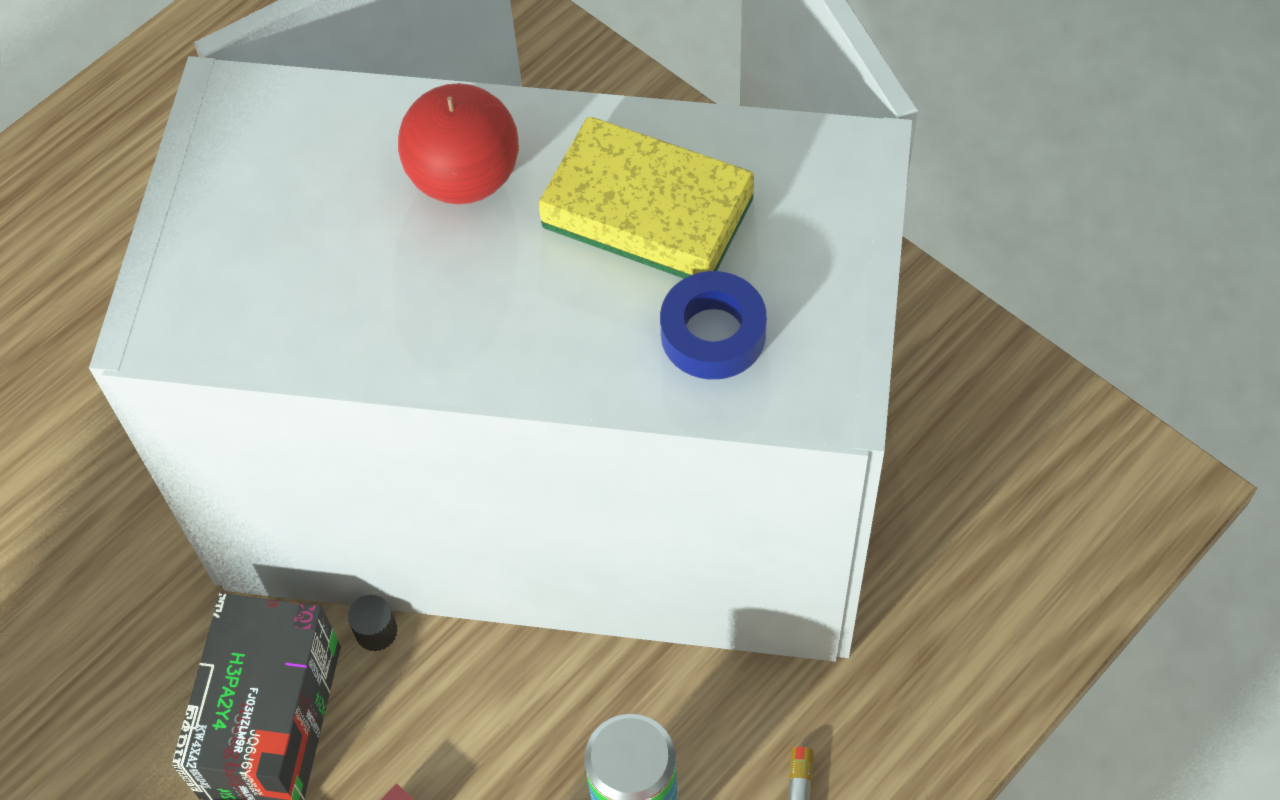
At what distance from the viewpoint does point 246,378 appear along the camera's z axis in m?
1.04

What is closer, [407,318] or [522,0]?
[407,318]

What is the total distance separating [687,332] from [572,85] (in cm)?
53.7

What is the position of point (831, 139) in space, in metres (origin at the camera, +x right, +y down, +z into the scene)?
(0.112, -0.152, 1.101)

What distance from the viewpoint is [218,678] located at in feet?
3.92

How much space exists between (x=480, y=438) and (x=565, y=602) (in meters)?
0.23

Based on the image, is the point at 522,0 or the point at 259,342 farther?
the point at 522,0

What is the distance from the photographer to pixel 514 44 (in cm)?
131.2

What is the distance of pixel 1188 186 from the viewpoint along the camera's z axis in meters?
2.19

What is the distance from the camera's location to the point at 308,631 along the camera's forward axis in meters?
1.21

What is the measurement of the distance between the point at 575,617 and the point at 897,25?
1274 mm

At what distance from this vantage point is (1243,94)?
2.25 meters

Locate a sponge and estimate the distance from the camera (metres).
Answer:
(646, 199), 1.055 metres

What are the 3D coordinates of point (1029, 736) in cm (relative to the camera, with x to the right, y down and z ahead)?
(25.4, 22.0, 123.3)

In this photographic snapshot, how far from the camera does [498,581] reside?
1221mm

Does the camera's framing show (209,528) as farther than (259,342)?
Yes

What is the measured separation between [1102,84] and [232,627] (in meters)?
1.43

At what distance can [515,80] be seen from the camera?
1.34m
